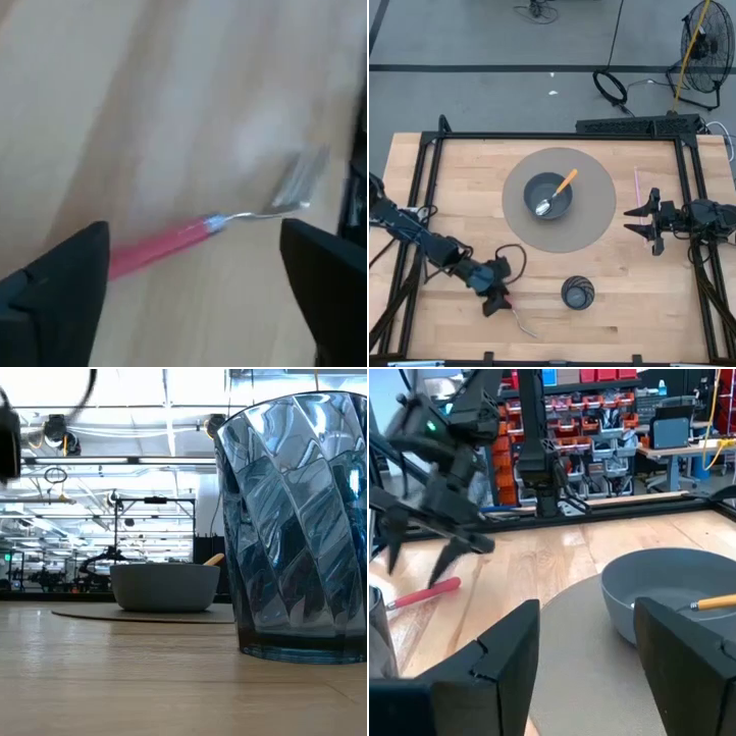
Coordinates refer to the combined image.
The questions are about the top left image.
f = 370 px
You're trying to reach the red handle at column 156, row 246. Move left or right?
Left.

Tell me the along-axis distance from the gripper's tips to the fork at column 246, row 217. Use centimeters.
About 8.1 centimeters.

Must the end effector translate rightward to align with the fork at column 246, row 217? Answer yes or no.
Yes.

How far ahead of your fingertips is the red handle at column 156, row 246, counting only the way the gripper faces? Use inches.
About 1.3 inches.

